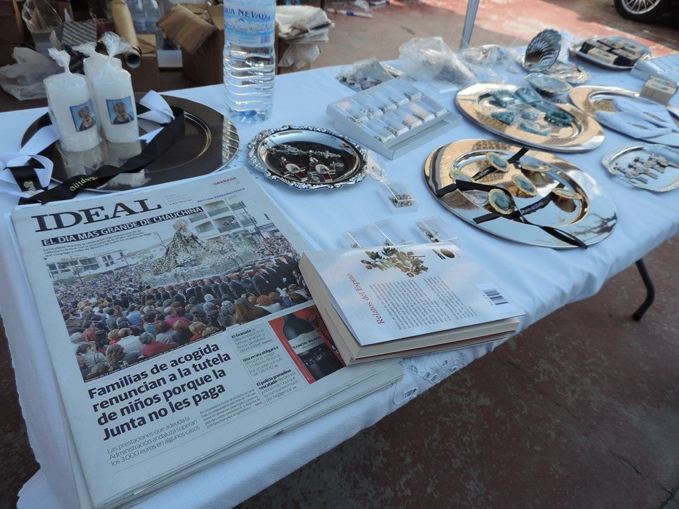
how big is the oval silver tray located at <168, 167> lengthwise
I need it in m. Approx. 0.330 m
